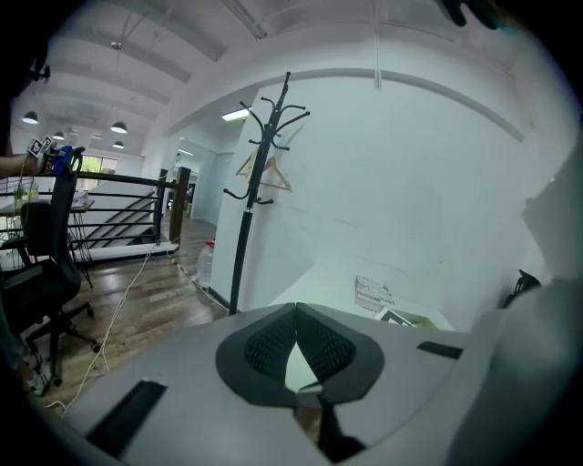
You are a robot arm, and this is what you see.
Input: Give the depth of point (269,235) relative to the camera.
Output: ~91.6 centimeters
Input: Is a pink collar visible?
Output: no
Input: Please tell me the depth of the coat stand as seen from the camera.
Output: ~66.6 centimeters
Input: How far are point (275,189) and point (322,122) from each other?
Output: ~54.8 centimeters
